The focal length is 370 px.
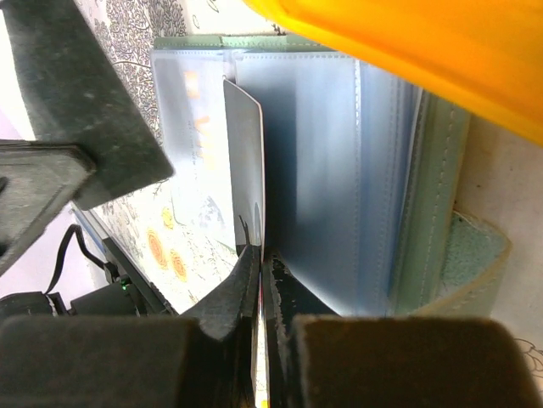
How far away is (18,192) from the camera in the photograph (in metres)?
0.159

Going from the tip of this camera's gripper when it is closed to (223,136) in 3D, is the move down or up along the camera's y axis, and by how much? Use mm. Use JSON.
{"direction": "up", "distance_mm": 49}

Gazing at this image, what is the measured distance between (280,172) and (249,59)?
0.139 ft

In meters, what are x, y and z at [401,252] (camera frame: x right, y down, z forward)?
(0.038, 0.014, 0.106)

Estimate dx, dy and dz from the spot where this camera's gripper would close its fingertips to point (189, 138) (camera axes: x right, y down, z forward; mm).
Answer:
(-38, -53, 35)

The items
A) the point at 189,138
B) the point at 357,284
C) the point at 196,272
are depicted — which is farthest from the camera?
the point at 196,272

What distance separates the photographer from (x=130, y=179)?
0.537 ft

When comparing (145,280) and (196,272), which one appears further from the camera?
(145,280)

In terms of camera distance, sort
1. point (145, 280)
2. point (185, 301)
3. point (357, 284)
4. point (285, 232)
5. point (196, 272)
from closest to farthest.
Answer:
point (357, 284), point (285, 232), point (196, 272), point (185, 301), point (145, 280)

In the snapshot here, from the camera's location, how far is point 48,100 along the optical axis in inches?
5.82

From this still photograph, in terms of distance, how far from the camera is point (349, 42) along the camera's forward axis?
6.4cm

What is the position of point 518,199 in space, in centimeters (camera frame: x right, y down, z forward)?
(5.6, -0.1, 8.4)

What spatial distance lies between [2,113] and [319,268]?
0.556 meters

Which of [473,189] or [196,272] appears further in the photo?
[196,272]

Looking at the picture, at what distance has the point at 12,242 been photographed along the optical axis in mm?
168

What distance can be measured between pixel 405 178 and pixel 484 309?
41 mm

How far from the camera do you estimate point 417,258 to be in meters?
0.104

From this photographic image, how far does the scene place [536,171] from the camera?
0.261ft

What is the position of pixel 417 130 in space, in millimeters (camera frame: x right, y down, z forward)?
(36, -18, 91)

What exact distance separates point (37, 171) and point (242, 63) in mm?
99

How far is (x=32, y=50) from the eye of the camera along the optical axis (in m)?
0.138

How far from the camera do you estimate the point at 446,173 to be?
92mm

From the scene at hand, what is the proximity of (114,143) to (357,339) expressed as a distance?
150mm

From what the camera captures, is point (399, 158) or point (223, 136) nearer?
point (399, 158)

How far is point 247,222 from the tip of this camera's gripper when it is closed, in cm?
1.5

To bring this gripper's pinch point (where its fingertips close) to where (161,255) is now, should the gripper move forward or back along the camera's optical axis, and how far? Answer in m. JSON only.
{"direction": "forward", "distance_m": 0.154}
